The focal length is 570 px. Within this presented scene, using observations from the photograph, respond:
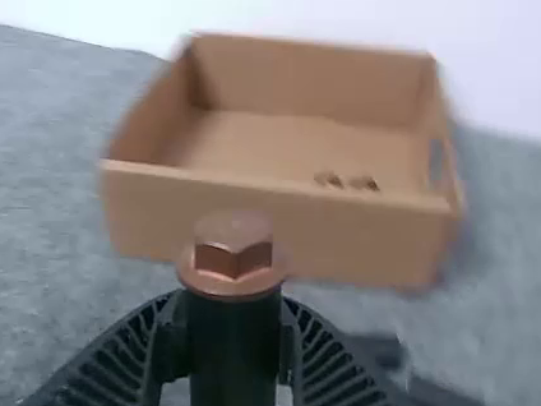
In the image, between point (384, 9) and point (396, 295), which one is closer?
point (396, 295)

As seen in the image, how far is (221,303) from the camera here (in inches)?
4.32

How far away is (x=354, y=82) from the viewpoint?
452 mm

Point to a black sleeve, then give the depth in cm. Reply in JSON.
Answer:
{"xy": [229, 373], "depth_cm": 11.8}

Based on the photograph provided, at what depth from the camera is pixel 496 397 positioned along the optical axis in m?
0.28

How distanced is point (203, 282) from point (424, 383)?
0.630 feet

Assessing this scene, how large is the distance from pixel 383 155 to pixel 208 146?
13.3 cm

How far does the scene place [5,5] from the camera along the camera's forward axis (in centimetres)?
59.8

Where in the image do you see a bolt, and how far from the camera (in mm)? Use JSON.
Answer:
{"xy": [230, 255], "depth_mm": 108}

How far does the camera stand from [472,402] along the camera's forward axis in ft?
0.86

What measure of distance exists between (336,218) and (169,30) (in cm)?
32.5

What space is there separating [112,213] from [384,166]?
0.666 ft

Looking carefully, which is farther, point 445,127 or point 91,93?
point 91,93

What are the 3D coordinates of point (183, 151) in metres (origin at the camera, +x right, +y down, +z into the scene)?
(-0.065, -0.039, 0.428)

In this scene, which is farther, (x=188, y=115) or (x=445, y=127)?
(x=188, y=115)

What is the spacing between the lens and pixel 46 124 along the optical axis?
453mm

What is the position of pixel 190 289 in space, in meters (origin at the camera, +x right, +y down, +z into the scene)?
(-0.016, 0.017, 0.112)

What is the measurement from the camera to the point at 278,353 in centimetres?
12.3

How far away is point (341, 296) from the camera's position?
329mm
